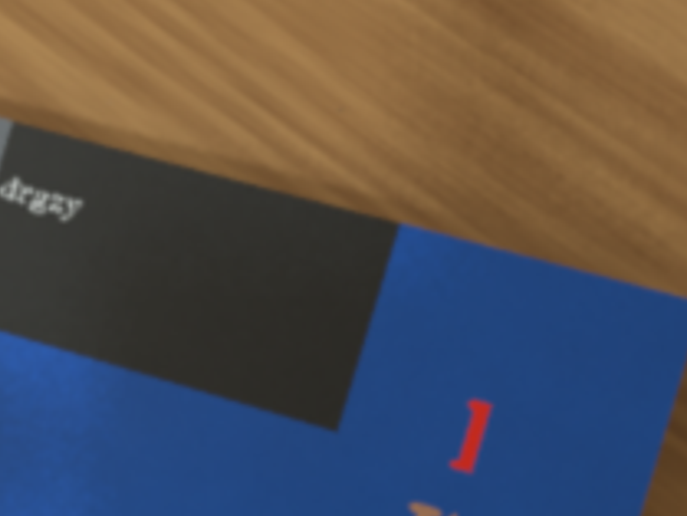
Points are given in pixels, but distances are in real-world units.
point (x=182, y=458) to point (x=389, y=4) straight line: 0.090 m
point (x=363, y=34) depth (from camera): 0.236 m
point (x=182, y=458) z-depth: 0.211 m
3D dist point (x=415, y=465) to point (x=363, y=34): 0.079 m
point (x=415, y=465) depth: 0.209 m
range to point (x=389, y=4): 0.237 m
